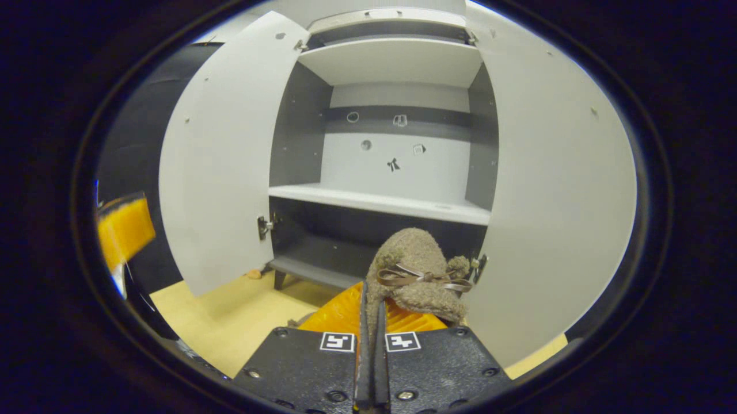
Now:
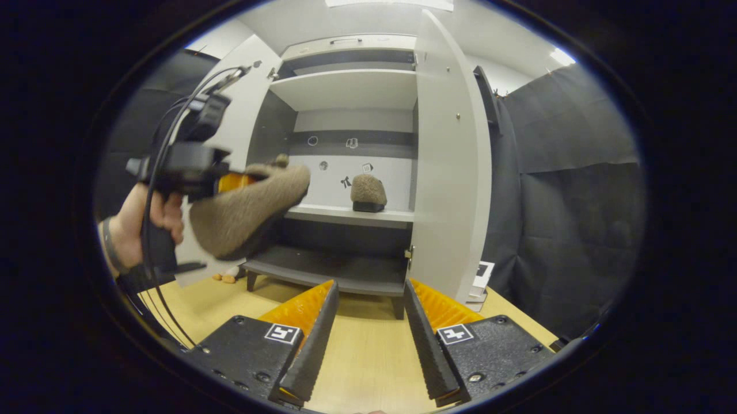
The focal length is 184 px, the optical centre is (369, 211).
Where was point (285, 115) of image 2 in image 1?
[318, 89]
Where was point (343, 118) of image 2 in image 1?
[388, 92]
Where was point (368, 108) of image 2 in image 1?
[417, 83]
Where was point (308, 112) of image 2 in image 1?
[346, 86]
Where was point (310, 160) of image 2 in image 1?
[351, 139]
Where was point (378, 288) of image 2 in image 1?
hidden
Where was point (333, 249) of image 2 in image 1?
[376, 242]
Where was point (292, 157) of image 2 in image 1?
[328, 135]
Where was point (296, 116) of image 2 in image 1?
[331, 90]
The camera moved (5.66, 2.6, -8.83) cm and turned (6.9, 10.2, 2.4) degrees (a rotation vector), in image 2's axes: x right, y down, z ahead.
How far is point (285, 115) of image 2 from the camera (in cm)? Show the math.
Match in image 1: (318, 89)
Lens distortion: too large to triangulate
Depth by eye ~ 57.8 cm
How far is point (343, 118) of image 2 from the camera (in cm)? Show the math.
Match in image 1: (388, 92)
Lens distortion: too large to triangulate
Depth by eye ~ 65.3 cm
